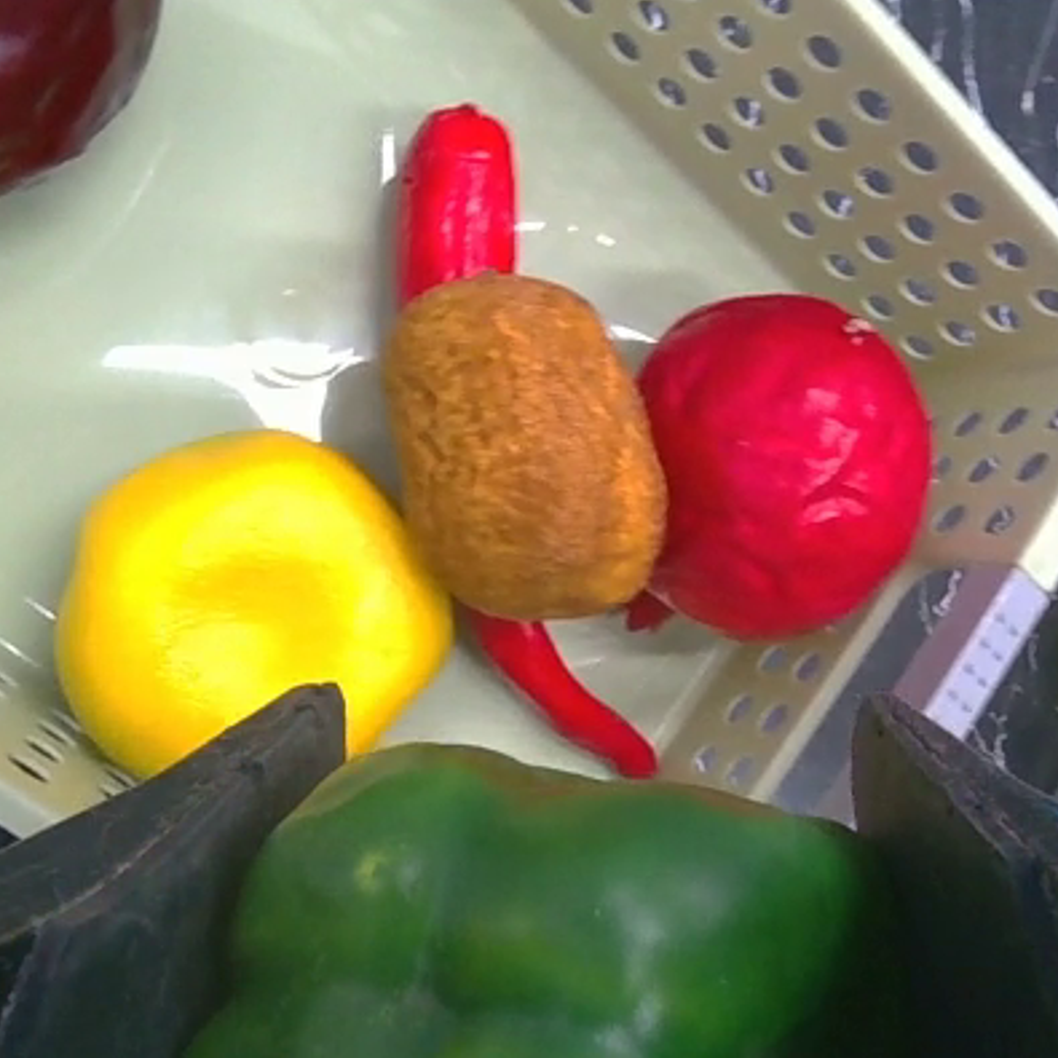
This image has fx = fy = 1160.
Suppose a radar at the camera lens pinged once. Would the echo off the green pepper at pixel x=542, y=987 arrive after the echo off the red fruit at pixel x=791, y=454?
no

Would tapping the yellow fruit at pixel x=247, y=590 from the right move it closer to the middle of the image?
no

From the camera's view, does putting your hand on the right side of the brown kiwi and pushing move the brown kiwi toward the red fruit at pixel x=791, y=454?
no

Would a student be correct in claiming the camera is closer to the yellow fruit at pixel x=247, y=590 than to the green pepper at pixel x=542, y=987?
no

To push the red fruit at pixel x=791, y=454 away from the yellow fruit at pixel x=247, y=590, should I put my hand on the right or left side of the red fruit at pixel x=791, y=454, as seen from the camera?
left

